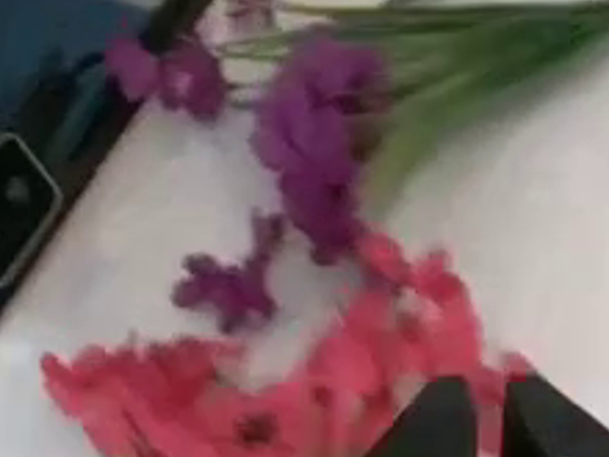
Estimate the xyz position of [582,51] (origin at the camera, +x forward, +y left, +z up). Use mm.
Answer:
(357, -113, 72)

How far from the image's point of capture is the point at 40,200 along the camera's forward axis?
33.2cm

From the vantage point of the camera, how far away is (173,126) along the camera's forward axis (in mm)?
365

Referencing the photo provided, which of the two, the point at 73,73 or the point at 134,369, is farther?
the point at 73,73

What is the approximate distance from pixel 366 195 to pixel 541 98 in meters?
0.080

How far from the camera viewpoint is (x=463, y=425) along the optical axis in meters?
0.087

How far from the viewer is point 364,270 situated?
317 millimetres

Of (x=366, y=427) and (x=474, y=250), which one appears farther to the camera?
(x=474, y=250)

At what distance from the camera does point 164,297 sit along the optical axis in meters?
0.326

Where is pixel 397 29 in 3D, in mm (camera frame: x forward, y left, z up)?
(373, -40, 82)

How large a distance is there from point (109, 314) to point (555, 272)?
158 millimetres

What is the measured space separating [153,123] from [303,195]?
77 mm

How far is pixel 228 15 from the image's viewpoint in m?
0.391

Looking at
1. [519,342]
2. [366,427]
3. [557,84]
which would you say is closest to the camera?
[366,427]

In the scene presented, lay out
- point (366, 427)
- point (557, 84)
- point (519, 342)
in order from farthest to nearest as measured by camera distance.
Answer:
1. point (557, 84)
2. point (519, 342)
3. point (366, 427)

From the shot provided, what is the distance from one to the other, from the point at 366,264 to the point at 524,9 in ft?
0.448

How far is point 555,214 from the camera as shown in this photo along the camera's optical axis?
0.320 meters

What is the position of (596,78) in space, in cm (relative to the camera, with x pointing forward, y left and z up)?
(34.8, -11.7, 5.9)

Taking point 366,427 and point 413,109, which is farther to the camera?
point 413,109

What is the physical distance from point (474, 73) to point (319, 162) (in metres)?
0.079

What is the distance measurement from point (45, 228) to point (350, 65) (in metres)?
0.129

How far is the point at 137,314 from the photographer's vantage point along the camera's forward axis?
12.76 inches

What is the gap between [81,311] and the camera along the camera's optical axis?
0.328 meters
